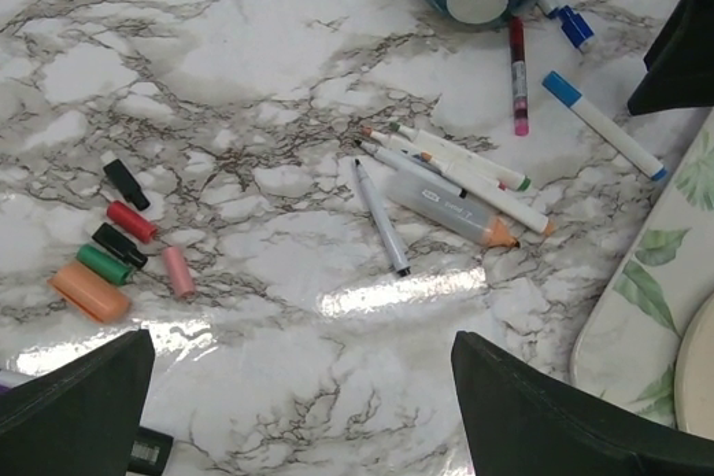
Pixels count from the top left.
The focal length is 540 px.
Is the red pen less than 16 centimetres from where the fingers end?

No

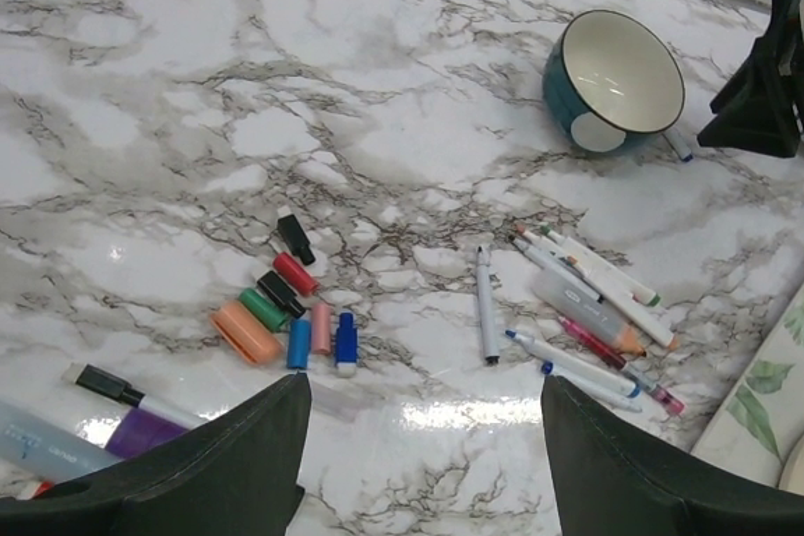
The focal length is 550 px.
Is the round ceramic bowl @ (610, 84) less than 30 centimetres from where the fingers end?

No

